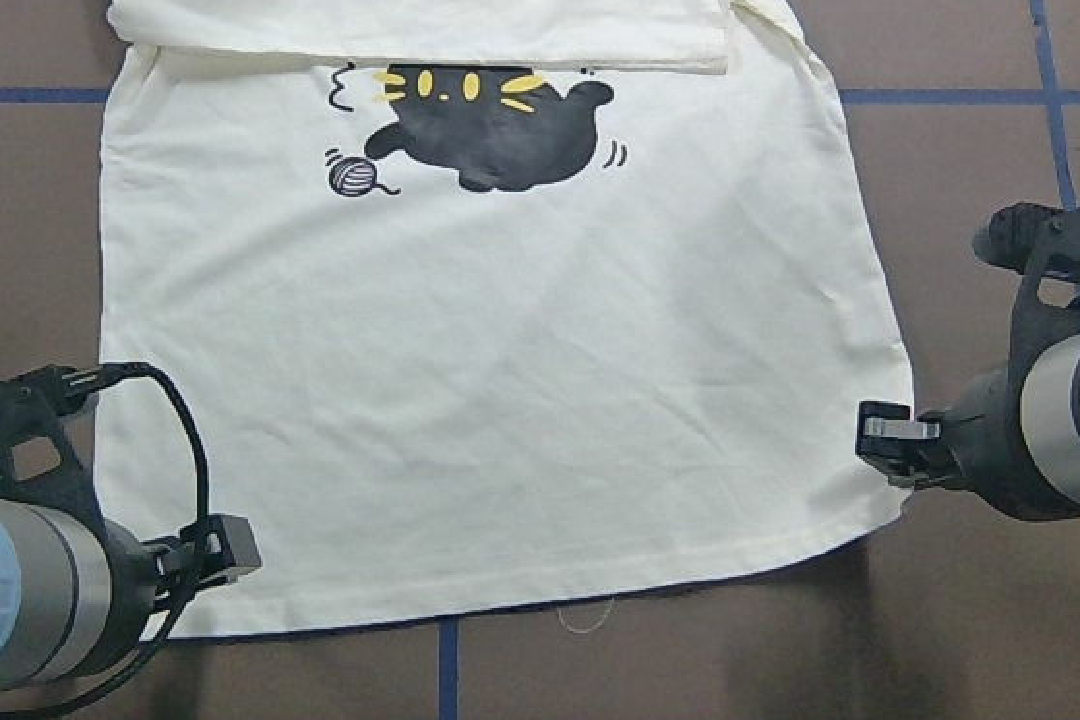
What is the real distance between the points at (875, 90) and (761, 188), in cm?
10.9
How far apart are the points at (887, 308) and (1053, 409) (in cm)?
30.2
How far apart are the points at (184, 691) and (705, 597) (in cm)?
30.2
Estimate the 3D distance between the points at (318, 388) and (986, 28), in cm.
51.3
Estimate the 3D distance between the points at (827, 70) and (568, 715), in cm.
44.4
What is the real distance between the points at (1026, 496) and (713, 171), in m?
0.346
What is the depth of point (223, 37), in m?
0.893
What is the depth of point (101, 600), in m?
0.562
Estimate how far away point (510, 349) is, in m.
0.830
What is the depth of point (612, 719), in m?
0.764
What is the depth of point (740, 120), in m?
0.890
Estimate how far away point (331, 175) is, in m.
0.874
